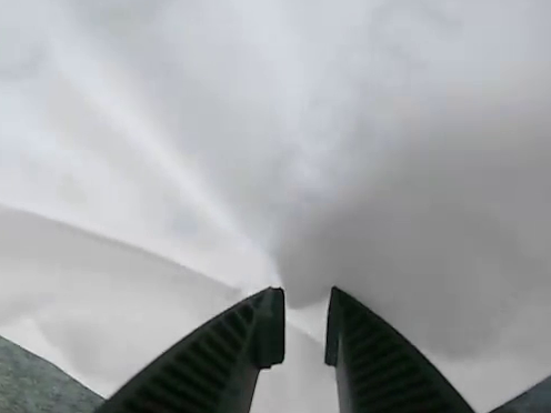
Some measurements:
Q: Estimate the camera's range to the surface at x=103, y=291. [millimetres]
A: Close to 155 millimetres.
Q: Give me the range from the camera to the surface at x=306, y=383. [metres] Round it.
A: Around 0.16 metres.
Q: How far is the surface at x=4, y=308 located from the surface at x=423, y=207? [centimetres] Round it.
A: Around 14 centimetres.
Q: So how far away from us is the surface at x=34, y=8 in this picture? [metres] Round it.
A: Somewhere near 0.10 metres.
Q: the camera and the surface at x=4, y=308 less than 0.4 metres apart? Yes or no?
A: Yes.
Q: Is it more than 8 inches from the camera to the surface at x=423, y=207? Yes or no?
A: No.
